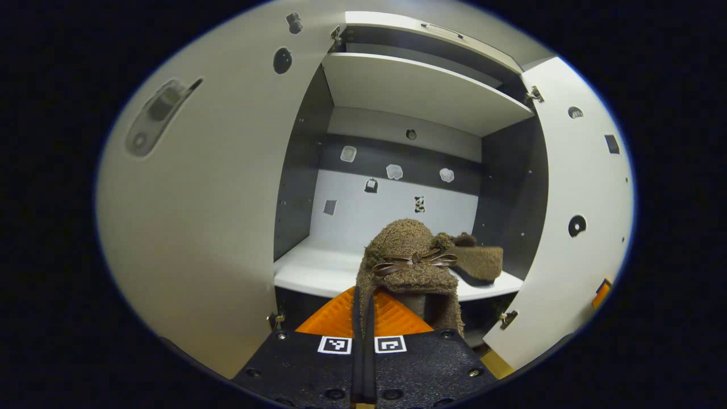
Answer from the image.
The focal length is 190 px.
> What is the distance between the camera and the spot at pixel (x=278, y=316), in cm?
22.1 cm, roughly.
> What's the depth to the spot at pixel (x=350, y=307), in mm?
103 mm or so.
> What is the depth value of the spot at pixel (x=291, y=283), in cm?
That's 21.7 cm.
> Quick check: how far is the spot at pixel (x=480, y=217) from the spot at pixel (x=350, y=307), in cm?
50.3 cm or so.
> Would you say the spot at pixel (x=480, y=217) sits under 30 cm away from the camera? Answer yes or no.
no
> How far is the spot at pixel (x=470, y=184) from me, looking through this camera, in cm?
Maybe 47.7 cm.
